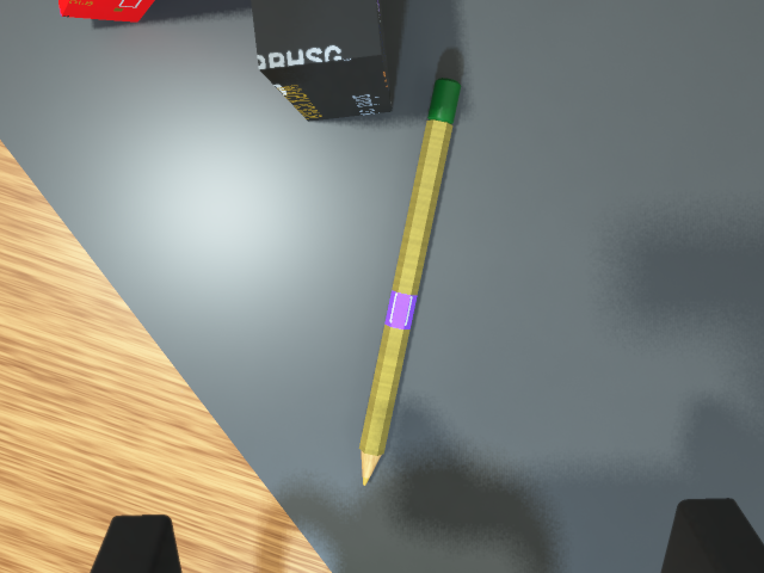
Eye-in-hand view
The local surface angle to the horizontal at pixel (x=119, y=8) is 90°.
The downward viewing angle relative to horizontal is 85°.
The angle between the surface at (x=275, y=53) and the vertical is 90°.
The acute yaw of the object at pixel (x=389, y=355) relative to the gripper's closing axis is 77°.
